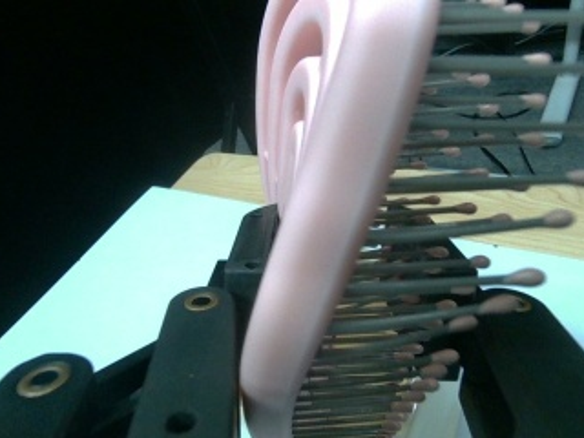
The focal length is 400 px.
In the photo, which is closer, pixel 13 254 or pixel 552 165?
pixel 13 254

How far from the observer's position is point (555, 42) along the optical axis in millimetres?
1448

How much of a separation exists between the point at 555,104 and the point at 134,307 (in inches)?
56.10

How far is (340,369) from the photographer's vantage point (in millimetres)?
76

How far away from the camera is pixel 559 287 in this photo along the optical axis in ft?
0.808

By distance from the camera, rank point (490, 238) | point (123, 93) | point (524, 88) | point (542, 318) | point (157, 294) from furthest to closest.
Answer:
1. point (524, 88)
2. point (123, 93)
3. point (157, 294)
4. point (490, 238)
5. point (542, 318)

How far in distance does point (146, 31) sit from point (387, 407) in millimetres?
1202

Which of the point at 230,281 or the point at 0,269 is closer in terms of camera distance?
the point at 230,281

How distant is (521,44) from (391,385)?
176.8 cm

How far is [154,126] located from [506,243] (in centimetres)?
106.2

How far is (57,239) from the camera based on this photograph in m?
1.002

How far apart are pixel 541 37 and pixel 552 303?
64.68 inches

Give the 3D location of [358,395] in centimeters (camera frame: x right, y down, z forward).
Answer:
(1.4, 3.6, 8.1)

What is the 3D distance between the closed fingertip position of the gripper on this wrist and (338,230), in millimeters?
62

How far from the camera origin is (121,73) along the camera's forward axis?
3.409 feet

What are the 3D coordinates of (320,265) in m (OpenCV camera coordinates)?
(0.004, 0.006, 0.052)

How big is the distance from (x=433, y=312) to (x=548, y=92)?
1623mm

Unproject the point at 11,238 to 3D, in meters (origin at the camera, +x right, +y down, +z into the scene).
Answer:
(-0.653, 0.045, 0.920)

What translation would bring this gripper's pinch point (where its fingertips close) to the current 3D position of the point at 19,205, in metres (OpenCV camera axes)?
(-0.644, -0.038, 0.806)

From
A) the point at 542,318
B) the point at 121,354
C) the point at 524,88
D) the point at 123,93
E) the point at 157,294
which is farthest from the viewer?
the point at 524,88

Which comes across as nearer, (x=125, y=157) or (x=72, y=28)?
(x=72, y=28)

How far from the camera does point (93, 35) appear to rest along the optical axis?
3.169 ft

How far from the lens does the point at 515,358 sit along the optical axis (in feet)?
0.198

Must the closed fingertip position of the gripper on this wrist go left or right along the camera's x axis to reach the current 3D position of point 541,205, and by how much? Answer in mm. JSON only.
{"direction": "right", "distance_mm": 192}

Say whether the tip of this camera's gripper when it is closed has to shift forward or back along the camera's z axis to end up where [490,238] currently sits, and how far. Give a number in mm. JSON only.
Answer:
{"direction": "forward", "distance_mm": 180}

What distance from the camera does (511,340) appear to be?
6.4cm

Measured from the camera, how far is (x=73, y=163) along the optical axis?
0.994m
